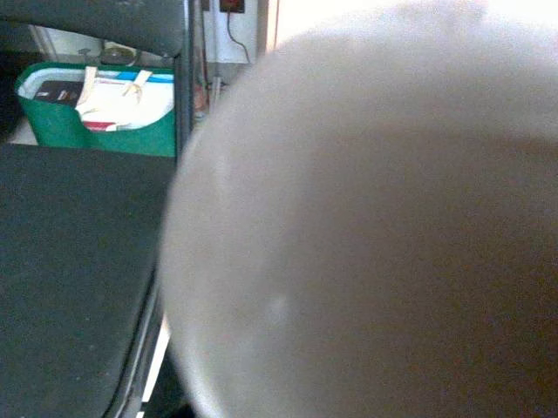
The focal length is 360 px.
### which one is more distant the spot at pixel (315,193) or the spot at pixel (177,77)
spot at pixel (177,77)

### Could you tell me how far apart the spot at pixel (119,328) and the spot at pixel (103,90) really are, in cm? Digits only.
73.1

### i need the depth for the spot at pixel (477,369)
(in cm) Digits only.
7.4

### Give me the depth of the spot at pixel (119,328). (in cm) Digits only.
33.6

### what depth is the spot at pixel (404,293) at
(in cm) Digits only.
8.2

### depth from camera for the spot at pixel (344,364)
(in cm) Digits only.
7.8

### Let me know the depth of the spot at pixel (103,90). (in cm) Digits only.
86.3

